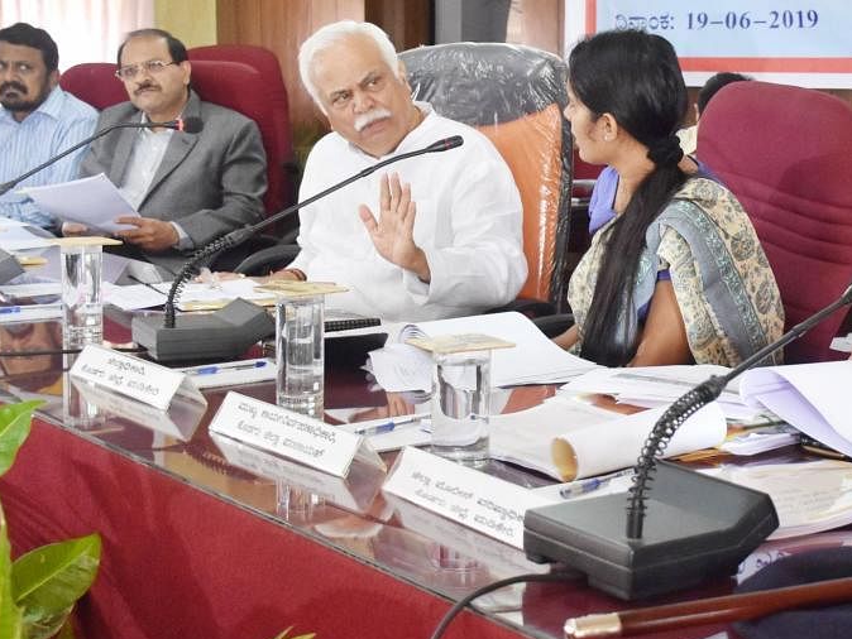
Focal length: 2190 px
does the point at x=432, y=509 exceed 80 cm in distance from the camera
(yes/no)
yes
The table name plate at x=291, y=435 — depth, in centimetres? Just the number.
220.1
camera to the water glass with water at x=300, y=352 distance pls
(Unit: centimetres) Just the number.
242.6
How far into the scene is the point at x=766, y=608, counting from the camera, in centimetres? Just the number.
169.0
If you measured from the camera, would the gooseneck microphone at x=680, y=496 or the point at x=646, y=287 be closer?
gooseneck microphone at x=680, y=496
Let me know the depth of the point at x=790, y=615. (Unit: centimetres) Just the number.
169.1
